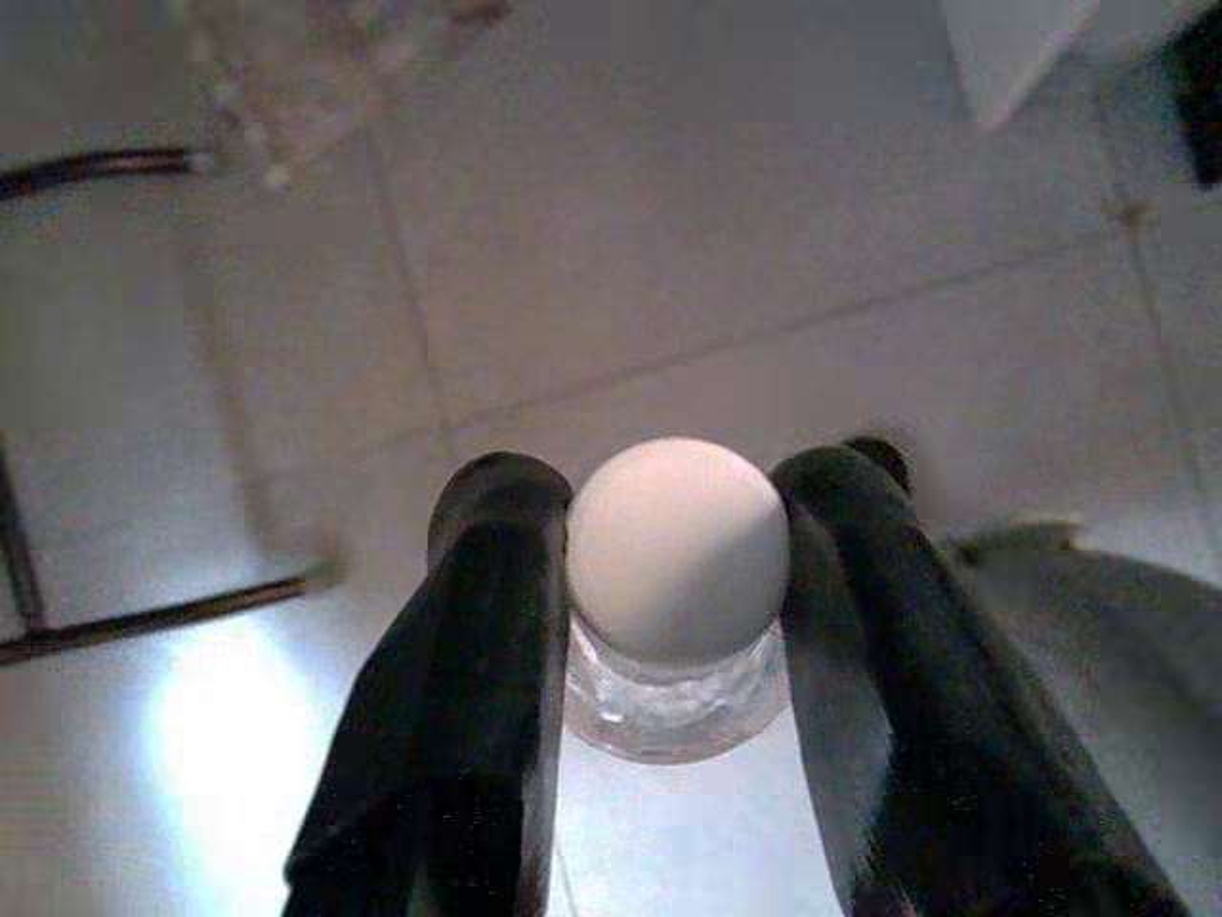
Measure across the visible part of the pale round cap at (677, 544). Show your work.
Real size ≈ 2.6 cm
Edge pixels: (677, 438), (677, 667)
Apparent size = 667 - 438 = 229 px
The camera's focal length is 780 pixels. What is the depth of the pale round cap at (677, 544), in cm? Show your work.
Distance from the camera = focal length * real size / apparent size = 780 * 2.6 / 229 = 8.9 cm
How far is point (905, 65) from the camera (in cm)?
60.6
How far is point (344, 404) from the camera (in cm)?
73.6
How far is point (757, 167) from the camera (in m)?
0.64
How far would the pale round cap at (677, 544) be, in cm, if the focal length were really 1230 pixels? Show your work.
Distance from the camera = focal length * real size / apparent size = 1230 * 2.6 / 229 = 14.0 cm
